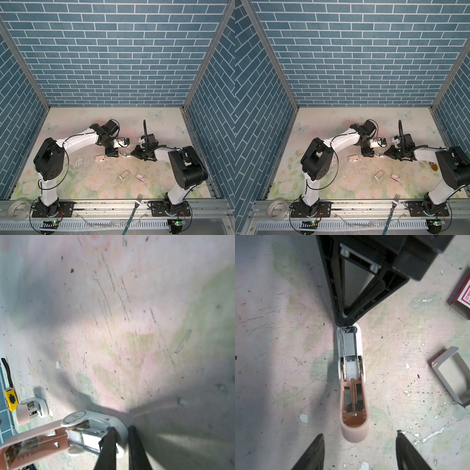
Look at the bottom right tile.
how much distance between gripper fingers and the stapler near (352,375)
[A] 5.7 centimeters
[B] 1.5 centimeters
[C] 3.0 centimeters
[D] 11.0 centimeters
A
